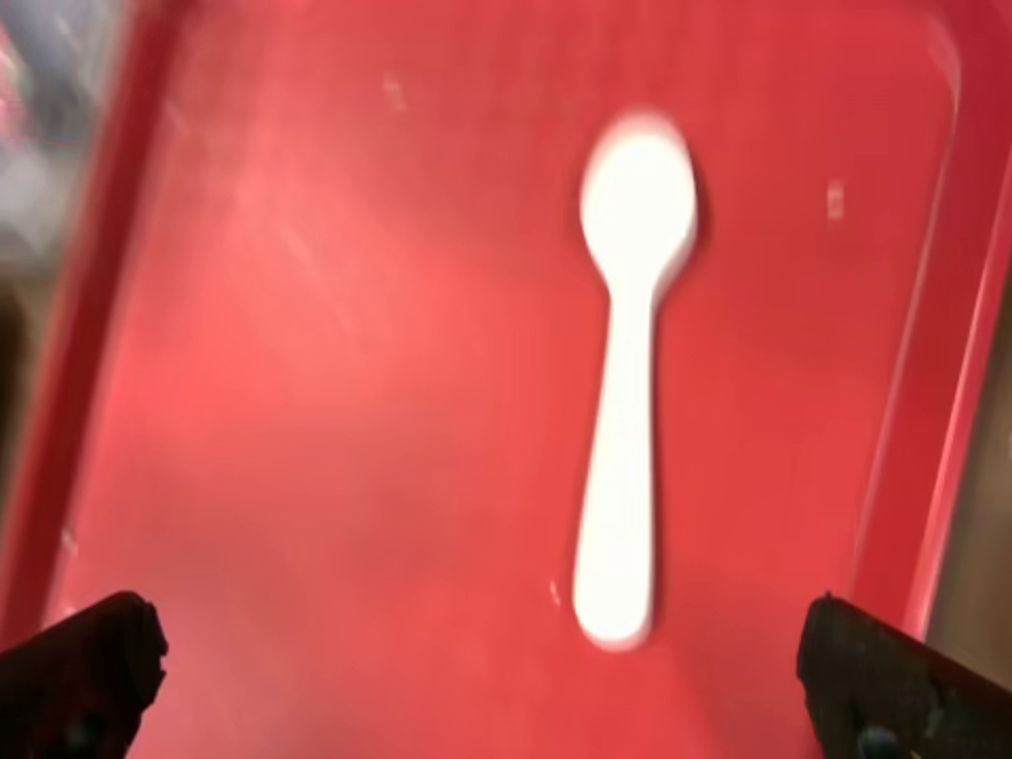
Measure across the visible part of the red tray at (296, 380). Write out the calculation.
True size ≈ 30.8 cm
Edge pixels: (45, 379), (981, 379)
Size in pixels = 981 - 45 = 936 px
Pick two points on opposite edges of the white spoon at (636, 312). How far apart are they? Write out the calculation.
True size ≈ 16.6 cm
Edge pixels: (631, 648), (640, 113)
Size in pixels = sqrt((640 - 631)^2 + (648 - 113)^2) = 535 px
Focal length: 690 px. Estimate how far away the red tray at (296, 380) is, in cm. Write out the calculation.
Distance from the camera = focal length * true size / size in pixels = 690 * 30.8 / 936 = 22.7 cm
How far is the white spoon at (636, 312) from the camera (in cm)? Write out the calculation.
Distance from the camera = focal length * true size / size in pixels = 690 * 16.6 / 535 = 21.4 cm
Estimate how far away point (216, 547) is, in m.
0.247
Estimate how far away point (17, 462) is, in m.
0.279
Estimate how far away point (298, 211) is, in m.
0.247
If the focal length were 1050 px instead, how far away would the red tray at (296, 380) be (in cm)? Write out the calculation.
Distance from the camera = focal length * true size / size in pixels = 1050 * 30.8 / 936 = 34.6 cm
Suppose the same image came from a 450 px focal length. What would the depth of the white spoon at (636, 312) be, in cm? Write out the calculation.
Distance from the camera = focal length * true size / size in pixels = 450 * 16.6 / 535 = 14.0 cm
